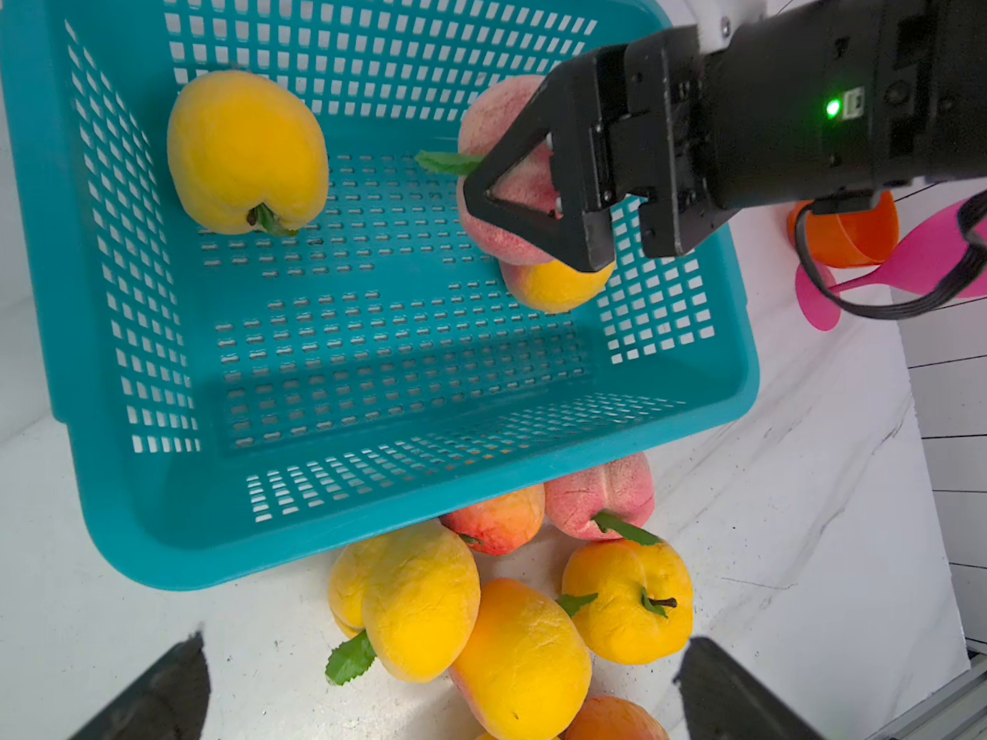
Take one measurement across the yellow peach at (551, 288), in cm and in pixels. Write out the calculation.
Physical size ≈ 6.1 cm
Opposite edges: (507, 288), (604, 288)
Size in the image = 604 - 507 = 97 px
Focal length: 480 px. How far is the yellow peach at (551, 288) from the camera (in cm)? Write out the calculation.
Distance from the camera = focal length * physical size / size in the image = 480 * 6.1 / 97 = 30.2 cm
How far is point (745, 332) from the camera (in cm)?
29.6
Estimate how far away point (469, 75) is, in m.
0.314
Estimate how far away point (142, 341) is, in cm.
20.7
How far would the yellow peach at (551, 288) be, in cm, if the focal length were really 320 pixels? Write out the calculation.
Distance from the camera = focal length * physical size / size in the image = 320 * 6.1 / 97 = 20.1 cm
